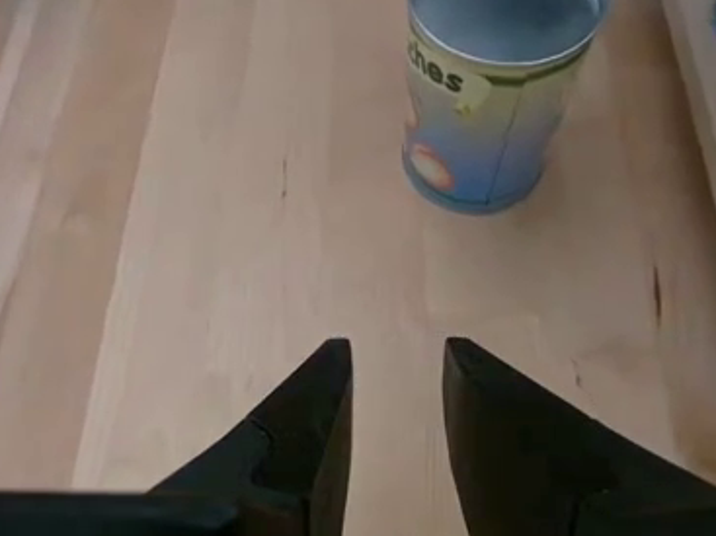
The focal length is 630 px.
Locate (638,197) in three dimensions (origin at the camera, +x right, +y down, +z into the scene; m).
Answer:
(0.127, -0.032, 0.289)

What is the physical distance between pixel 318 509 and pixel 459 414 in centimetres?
3.6

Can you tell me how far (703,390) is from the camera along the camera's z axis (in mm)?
252

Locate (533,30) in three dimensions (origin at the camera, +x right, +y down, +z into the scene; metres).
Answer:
(0.058, -0.079, 0.208)

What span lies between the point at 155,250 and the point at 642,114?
0.789 feet

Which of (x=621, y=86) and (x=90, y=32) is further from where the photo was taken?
(x=90, y=32)

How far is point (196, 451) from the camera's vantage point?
24.9 centimetres

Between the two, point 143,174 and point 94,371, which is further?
point 143,174

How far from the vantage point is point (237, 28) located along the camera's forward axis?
34.0 centimetres

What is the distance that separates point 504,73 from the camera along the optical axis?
206 mm

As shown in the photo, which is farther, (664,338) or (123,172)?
(123,172)

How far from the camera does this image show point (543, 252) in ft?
0.916

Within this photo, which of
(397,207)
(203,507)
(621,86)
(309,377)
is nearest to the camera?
(203,507)

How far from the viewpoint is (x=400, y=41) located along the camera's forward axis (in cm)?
33.2

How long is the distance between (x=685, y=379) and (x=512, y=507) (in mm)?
212

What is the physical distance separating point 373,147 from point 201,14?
132mm

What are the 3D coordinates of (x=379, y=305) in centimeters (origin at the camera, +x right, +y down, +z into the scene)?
(0.9, 1.6, 27.1)

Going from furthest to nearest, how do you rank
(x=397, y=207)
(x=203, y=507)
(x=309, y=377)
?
(x=397, y=207)
(x=309, y=377)
(x=203, y=507)

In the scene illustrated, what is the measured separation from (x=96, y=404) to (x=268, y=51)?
19.7 cm

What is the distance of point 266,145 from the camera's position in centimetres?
30.8

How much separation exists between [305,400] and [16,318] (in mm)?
242

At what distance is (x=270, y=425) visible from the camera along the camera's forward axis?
72 millimetres

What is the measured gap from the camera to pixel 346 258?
28.1cm
